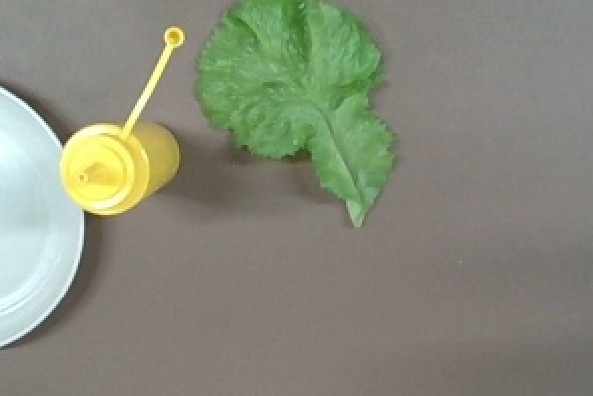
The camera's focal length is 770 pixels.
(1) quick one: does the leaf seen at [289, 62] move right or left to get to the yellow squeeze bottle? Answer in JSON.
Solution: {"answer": "left"}
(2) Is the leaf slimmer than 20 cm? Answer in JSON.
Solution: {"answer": true}
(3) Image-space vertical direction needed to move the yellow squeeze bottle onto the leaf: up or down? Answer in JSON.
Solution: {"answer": "up"}
